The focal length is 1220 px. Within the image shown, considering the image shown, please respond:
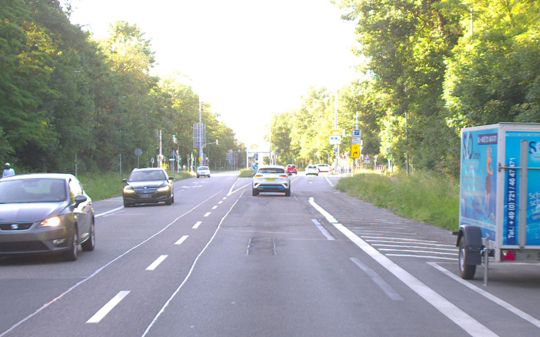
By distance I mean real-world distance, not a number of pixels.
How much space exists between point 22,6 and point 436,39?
25.3 metres

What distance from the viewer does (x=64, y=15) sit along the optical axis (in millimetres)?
79469

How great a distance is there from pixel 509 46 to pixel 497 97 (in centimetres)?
219

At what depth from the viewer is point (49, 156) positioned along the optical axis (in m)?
79.4

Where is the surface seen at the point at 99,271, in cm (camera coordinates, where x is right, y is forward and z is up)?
(-245, 1761, -148)

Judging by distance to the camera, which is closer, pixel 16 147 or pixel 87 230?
pixel 87 230

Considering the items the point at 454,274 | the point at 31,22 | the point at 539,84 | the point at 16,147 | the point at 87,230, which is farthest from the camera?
the point at 31,22

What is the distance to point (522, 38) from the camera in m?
44.7

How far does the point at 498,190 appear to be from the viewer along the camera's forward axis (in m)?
16.3

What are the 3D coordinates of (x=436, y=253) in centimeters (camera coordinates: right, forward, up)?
(293, 2148, -150)

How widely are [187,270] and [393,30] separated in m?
53.7

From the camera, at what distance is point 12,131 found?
66042mm

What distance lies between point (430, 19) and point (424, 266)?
48639 mm

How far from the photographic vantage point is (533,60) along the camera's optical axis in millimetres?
40286

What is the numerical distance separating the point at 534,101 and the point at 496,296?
97.5 ft

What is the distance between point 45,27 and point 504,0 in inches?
1412

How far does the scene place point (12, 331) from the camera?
1130 cm

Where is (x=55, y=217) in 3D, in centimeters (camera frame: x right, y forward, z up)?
(-348, 1980, -80)

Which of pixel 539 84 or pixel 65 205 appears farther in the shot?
pixel 539 84

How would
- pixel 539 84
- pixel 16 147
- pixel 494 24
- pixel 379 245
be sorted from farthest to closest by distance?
pixel 16 147, pixel 494 24, pixel 539 84, pixel 379 245

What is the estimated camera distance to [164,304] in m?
13.3

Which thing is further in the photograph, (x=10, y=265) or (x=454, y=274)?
(x=10, y=265)

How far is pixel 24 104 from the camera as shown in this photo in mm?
69963
